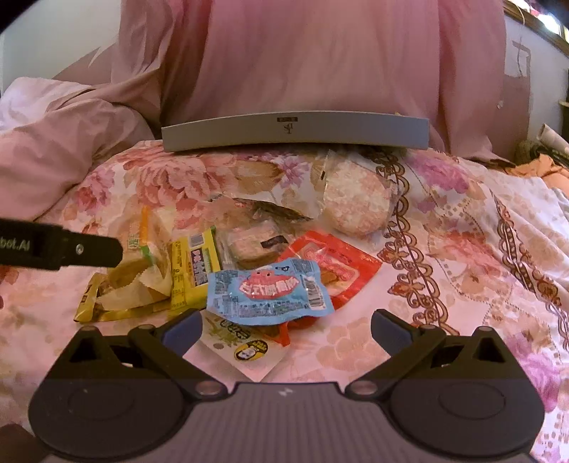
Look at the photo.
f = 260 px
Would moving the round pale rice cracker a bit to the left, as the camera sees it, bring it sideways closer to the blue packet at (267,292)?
yes
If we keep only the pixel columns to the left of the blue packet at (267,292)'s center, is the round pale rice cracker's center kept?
no
